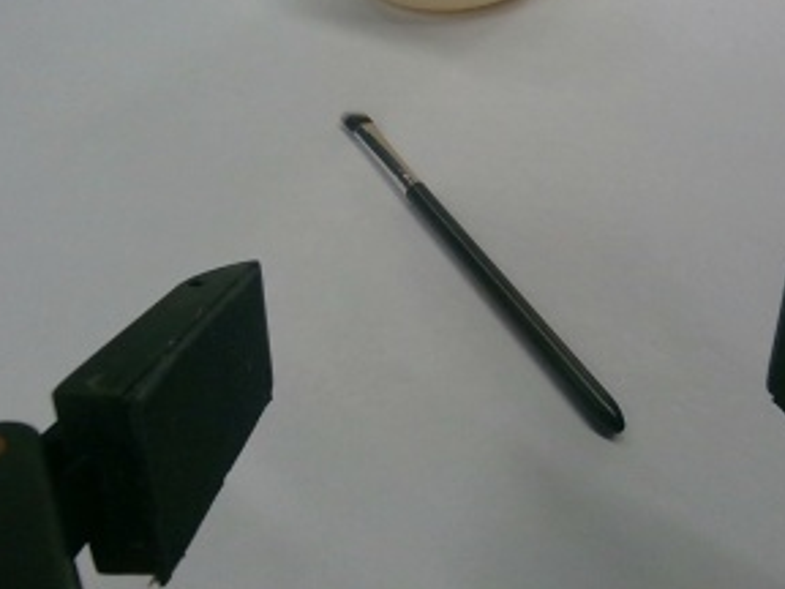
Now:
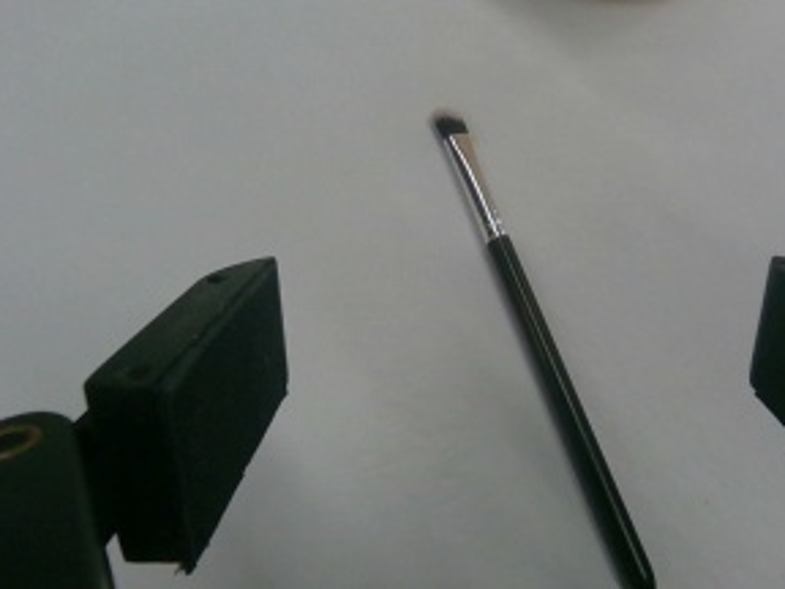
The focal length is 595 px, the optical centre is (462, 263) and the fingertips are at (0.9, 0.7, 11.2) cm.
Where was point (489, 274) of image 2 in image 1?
[416, 220]
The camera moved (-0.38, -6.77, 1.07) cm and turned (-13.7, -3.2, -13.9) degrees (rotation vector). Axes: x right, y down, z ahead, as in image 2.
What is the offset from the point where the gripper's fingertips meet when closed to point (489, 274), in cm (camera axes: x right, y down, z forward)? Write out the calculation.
Same point in image 1: (416, 220)
Lens distortion: small
With the camera's turn undone = (416, 220) rotated by (13.7, 3.2, 13.9) degrees = (478, 67)
Shift in y = 67 - 274 = -207 px
Pixels from centre = 67 - 263 = -196 px
Depth = (focal length * move down - pixels from centre * move ahead) / shift = (595 * (-6.77) - (-196) * 1.07) / (-207) = (-4028.15 - (-209.72)) / (-207) = -3818.43 / (-207) = 18.4 cm
Right of the camera = (x - centre x) * depth / focal length = (489 - 462) * 18.4 / 595 = 0.8 cm
Down from the camera = (y - centre y) * depth / focal length = (274 - 263) * 18.4 / 595 = 0.3 cm
Offset = (right, down, depth) - fingertips = (0.8, 0.3, 18.4) - (0.9, 0.7, 11.2) = (-0.1, -0.4, 7.2) cm
Would closing now pinch that exact spot? no
